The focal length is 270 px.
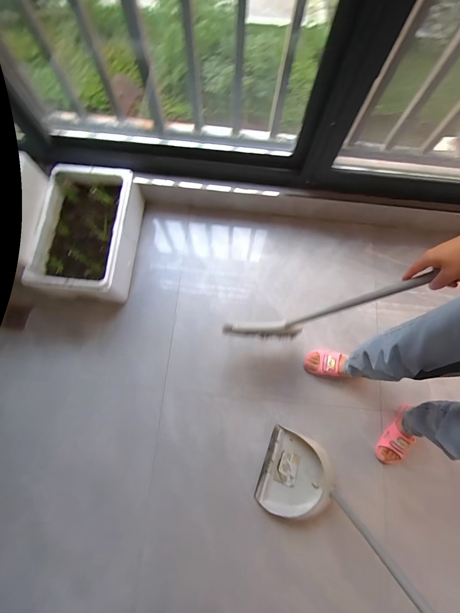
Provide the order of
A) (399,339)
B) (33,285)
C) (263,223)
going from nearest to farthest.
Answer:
(399,339) < (33,285) < (263,223)

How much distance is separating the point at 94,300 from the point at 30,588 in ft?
3.186

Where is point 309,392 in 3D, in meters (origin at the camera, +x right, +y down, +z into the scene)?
(0.287, 0.312, 0.989)

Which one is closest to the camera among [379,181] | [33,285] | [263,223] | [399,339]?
[399,339]

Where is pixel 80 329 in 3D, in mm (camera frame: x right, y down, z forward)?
(-590, 90, 1077)

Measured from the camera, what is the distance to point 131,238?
1084mm

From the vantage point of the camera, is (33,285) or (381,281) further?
(381,281)

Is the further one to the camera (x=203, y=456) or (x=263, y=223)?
(x=263, y=223)

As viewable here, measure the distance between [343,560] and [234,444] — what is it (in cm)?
52.4

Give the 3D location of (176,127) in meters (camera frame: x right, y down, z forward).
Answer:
(-0.199, -0.663, 1.013)

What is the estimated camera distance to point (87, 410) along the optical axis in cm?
103.5

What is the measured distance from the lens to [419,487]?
0.940m

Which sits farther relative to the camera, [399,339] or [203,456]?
[203,456]

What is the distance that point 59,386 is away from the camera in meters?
1.057

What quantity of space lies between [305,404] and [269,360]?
0.198 meters

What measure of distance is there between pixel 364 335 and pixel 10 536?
1461 millimetres

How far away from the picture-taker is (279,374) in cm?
101.2

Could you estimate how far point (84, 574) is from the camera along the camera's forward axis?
0.941 metres

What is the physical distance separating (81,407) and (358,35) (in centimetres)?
140.8

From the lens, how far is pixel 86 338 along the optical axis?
1077mm

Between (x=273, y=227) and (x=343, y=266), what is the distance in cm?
33.8

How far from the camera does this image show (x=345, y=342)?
102.8 centimetres

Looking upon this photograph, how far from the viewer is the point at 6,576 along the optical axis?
91.5cm
